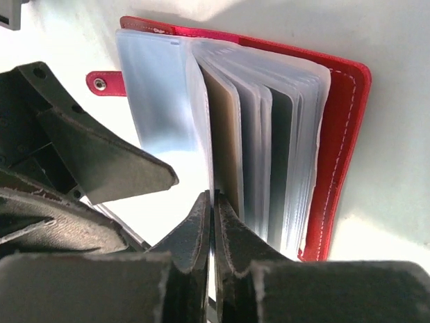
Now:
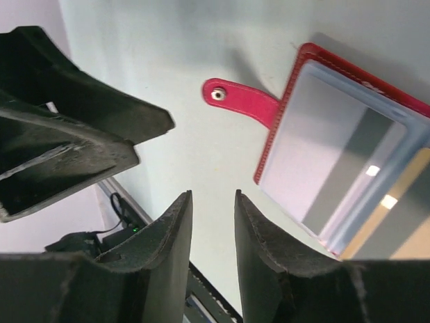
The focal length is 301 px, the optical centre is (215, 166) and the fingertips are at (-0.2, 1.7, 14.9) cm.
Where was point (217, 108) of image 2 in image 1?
[102, 97]
